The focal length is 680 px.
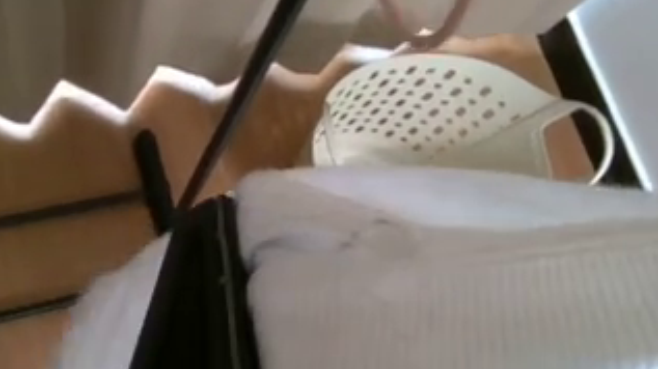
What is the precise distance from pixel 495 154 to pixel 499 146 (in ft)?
0.055

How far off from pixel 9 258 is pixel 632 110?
1284 millimetres

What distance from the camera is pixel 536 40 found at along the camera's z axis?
173.6 cm

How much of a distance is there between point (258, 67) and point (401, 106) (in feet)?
2.110

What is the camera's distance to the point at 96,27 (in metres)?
1.107

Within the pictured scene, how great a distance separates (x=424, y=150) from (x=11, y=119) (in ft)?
2.668

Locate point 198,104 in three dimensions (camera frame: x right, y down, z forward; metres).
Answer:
(-0.271, -0.164, 1.391)

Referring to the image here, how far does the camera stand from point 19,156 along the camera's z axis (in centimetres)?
121.5

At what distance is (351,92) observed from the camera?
47.76 inches

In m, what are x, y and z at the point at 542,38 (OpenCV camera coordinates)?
(0.476, -0.330, 1.727)

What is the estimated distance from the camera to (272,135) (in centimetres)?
142.3

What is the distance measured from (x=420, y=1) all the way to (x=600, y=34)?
44.7cm

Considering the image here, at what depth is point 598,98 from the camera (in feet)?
5.330

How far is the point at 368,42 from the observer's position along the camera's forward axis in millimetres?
1468

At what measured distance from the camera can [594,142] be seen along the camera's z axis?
5.371ft

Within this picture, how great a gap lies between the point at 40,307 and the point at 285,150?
586 millimetres

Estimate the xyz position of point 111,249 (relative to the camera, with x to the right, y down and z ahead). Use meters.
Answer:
(-0.403, 0.120, 1.207)

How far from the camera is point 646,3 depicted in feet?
4.911
